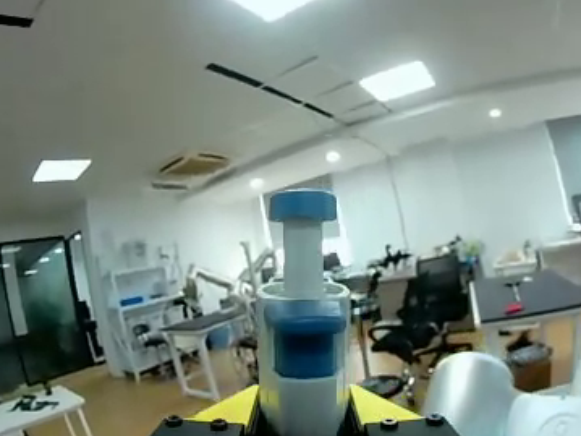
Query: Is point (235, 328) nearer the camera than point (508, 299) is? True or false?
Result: False.
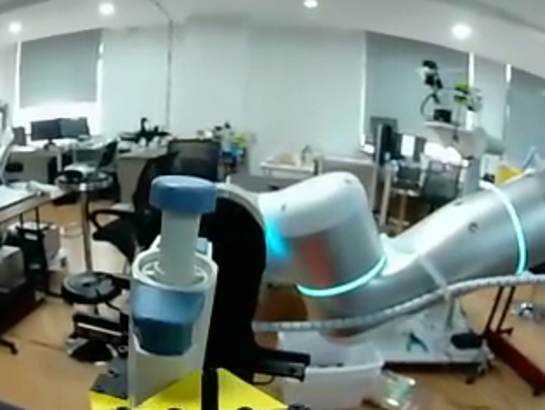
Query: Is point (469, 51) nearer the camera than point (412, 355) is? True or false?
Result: False.
